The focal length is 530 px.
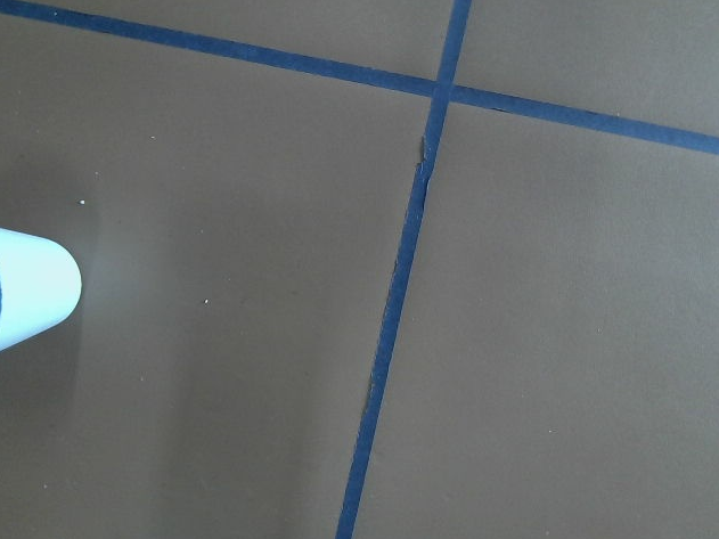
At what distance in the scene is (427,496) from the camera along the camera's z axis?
33.0 centimetres

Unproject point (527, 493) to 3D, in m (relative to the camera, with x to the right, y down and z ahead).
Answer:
(0.104, 0.139, 0.327)

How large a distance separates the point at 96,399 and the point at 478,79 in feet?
1.022

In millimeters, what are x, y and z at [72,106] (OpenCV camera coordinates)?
(-180, -102, 329)

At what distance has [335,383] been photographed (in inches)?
12.98

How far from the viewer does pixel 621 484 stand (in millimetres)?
324

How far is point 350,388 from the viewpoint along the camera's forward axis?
0.329 m

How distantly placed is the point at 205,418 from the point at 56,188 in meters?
0.174

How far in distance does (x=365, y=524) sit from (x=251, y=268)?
17.7 cm

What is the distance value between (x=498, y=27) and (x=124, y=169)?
0.801 feet

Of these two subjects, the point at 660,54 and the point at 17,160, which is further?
the point at 17,160

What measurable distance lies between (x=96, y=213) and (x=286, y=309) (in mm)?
135

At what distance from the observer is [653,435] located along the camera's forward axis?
1.053 ft

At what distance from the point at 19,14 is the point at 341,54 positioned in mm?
204

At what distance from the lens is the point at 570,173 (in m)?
0.316

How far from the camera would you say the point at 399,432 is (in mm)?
329

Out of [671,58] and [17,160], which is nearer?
[671,58]

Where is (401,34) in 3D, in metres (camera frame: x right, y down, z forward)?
(0.025, -0.141, 0.317)

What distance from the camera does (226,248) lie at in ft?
1.079

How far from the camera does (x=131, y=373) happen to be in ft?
1.102
